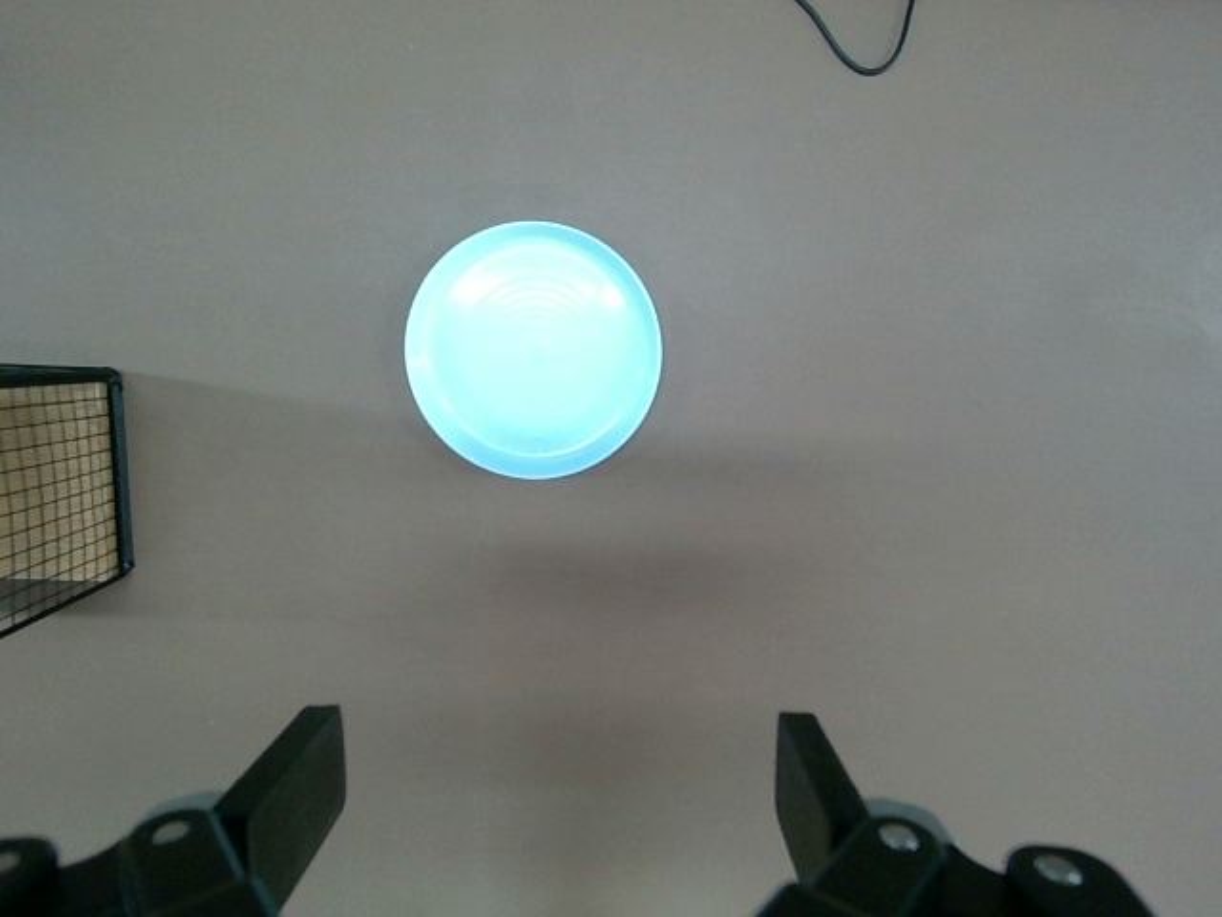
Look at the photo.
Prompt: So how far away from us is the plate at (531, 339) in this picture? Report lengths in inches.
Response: 21.6

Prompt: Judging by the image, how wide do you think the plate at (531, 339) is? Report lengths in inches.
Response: 7.4

